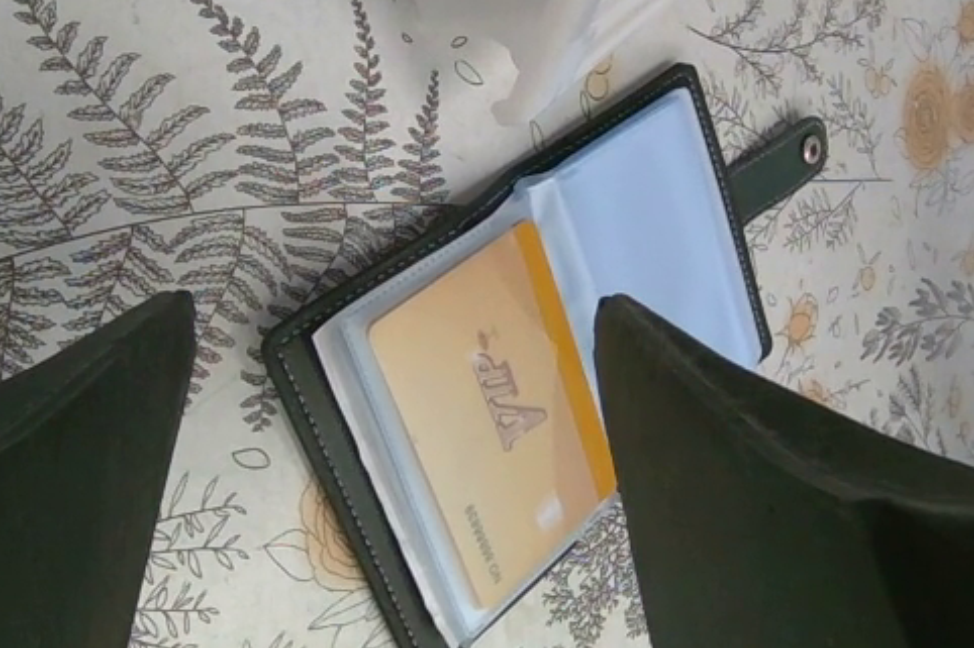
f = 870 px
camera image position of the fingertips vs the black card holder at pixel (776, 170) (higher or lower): lower
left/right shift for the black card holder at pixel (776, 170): right 12.6cm
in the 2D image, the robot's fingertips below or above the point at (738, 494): above
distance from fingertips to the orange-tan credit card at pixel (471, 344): 6.3cm
